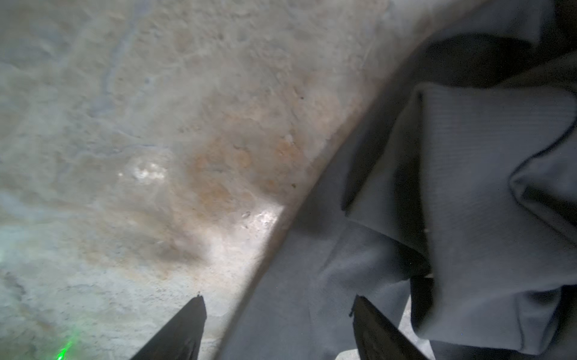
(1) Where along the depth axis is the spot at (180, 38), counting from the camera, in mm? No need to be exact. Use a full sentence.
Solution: The depth of the spot at (180, 38) is 71 millimeters.
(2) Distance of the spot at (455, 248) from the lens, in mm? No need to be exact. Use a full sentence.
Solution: The camera is separated from the spot at (455, 248) by 78 millimeters.
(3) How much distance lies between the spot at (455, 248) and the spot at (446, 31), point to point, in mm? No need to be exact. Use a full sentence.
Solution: The distance of the spot at (455, 248) from the spot at (446, 31) is about 84 millimeters.
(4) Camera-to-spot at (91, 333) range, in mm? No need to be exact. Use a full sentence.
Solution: From where the picture was taken, the spot at (91, 333) is about 112 millimeters away.
